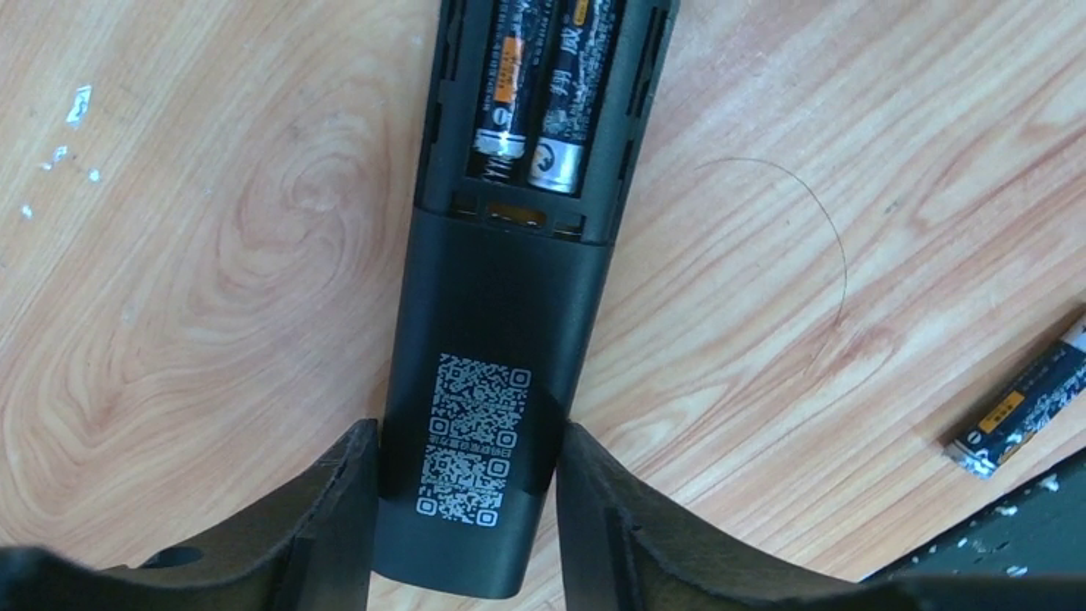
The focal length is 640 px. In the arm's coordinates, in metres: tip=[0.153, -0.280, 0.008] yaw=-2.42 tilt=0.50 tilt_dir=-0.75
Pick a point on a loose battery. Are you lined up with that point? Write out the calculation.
Loose battery: at (1023, 413)
Going straight down, the gripper lands at: (469, 432)
Gap right in the picture: about 0.119 m
Gap up in the picture: about 0.013 m
Picture right, in the arm's axes = (cos(yaw), sin(yaw)) = (cos(-2.42), sin(-2.42)) = (-0.751, -0.661)
Picture up, in the arm's axes = (-sin(yaw), cos(yaw)) = (0.661, -0.751)
Move = gap right * picture right + gap up * picture up = 0.119 * (-0.751, -0.661) + 0.013 * (0.661, -0.751) = (-0.081, -0.088) m
Goal = tip + move = (0.153, -0.280) + (-0.081, -0.088) = (0.072, -0.368) m
Length of the move = sqrt((-0.081)^2 + (-0.088)^2) = 0.120 m
Lined up (within 0.02 m)? 0.120 >= 0.02, so no
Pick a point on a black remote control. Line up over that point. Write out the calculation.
Black remote control: at (489, 294)
Going straight down, the gripper lands at: (469, 432)
Gap right in the picture: about 0.004 m
Gap up in the picture: about 0.038 m
Picture right, in the arm's axes = (cos(yaw), sin(yaw)) = (cos(-2.42), sin(-2.42)) = (-0.751, -0.661)
Picture up, in the arm's axes = (-sin(yaw), cos(yaw)) = (0.661, -0.751)
Move = gap right * picture right + gap up * picture up = 0.004 * (-0.751, -0.661) + 0.038 * (0.661, -0.751) = (0.022, -0.031) m
Goal = tip + move = (0.153, -0.280) + (0.022, -0.031) = (0.175, -0.311) m
Length of the move = sqrt(0.022^2 + (-0.031)^2) = 0.038 m
Lined up before moving (within 0.02 m)? 0.038 >= 0.02, so no
